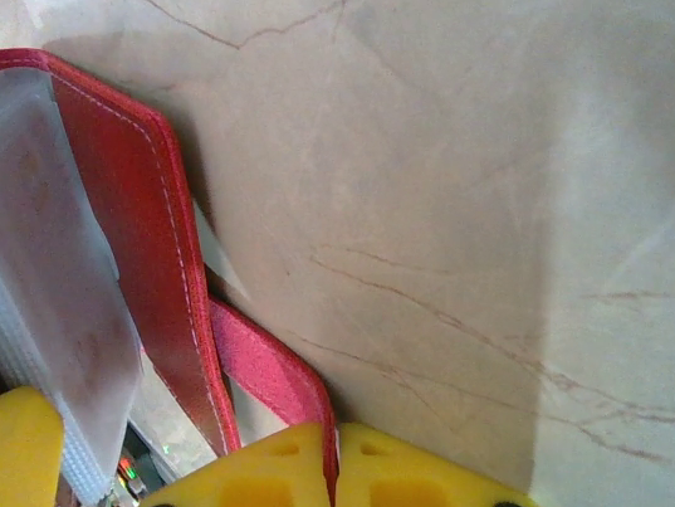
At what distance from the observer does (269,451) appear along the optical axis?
0.252 feet

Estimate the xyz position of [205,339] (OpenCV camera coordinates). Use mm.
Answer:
(-29, 19, 107)

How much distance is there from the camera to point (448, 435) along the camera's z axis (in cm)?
7.0

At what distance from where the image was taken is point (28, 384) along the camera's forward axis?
0.096 metres

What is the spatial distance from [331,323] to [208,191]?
1.35 inches

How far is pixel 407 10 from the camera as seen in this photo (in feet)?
0.151

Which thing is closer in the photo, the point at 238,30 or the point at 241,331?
the point at 238,30

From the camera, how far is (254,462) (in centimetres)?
7.3

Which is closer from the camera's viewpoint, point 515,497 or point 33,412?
point 515,497

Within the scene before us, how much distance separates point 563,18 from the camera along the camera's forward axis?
3.7 centimetres

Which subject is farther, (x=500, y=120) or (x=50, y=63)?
(x=50, y=63)

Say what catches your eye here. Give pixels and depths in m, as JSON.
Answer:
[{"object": "credit cards", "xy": [37, 274], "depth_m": 0.099}]

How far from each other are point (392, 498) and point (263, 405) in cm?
5.0

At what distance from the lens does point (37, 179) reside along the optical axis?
104 mm

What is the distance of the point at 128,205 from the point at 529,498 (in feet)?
0.301

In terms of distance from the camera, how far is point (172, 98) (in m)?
0.085

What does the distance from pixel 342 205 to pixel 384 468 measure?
0.039 meters

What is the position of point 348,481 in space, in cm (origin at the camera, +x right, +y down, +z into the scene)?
(0.2, 3.1, 6.7)
